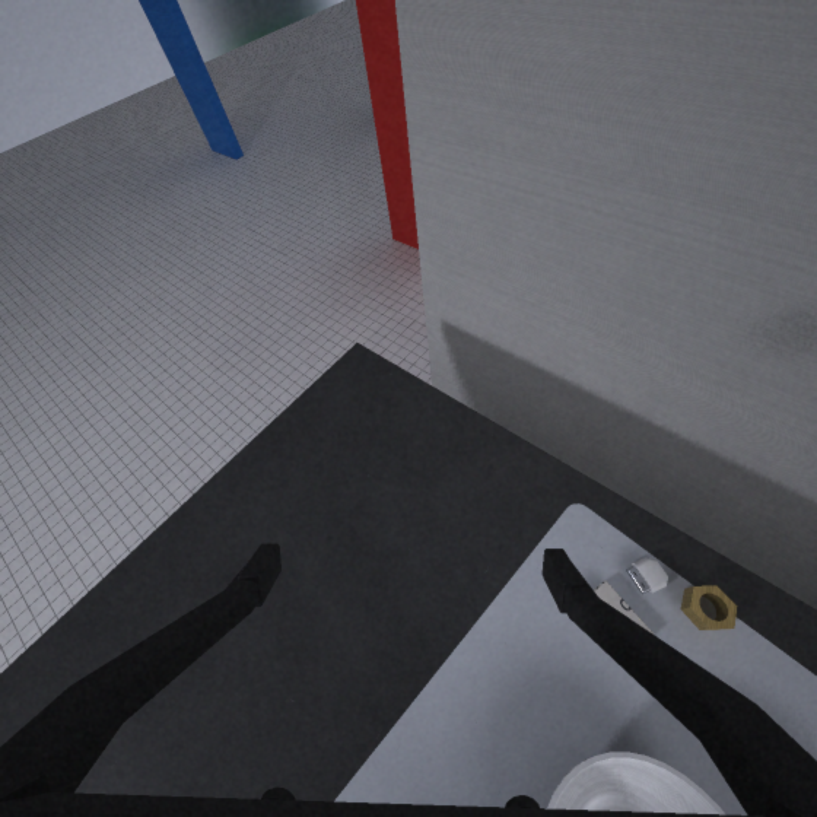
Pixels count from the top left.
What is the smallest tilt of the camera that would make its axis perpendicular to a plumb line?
57 deg.
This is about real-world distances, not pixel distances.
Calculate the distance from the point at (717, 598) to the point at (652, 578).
2 inches.
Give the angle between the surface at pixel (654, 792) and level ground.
45 deg.
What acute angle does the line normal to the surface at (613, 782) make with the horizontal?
49 deg.
